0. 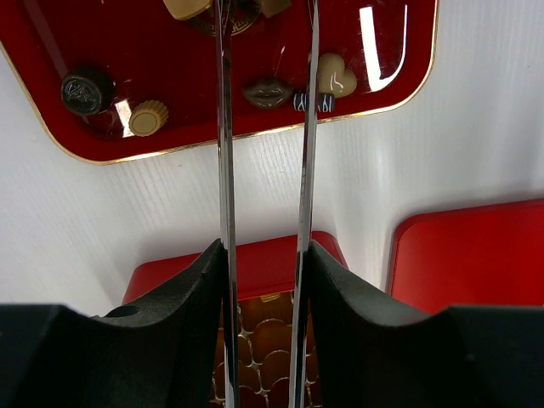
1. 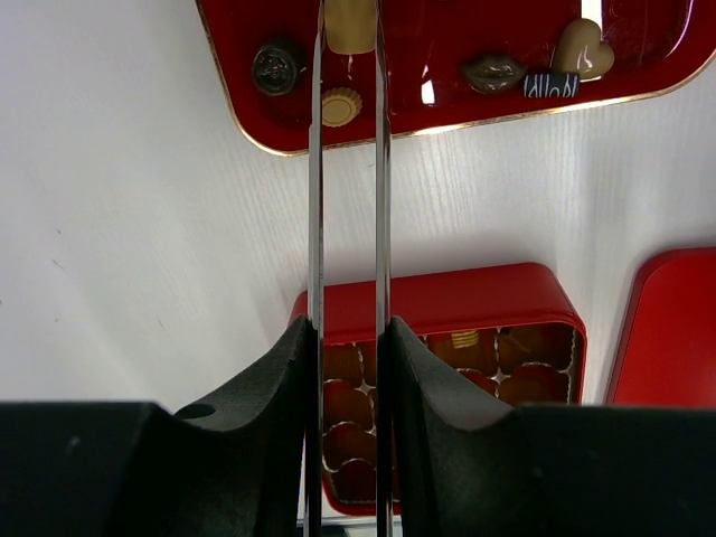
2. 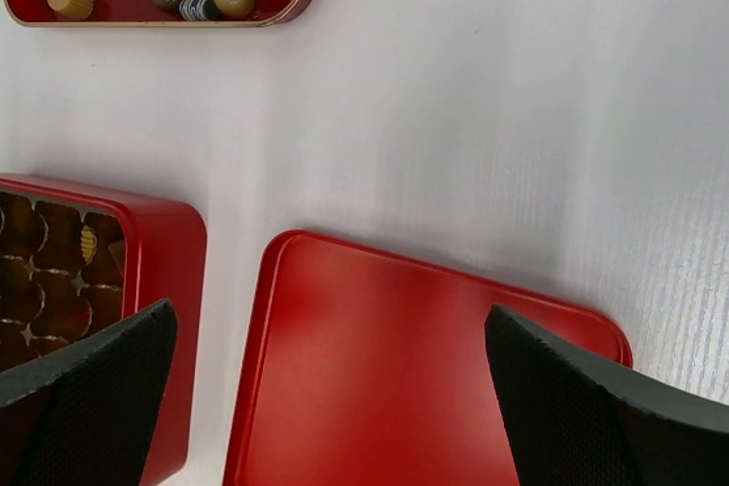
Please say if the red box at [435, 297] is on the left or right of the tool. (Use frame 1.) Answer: It's right for the red box at [435, 297].
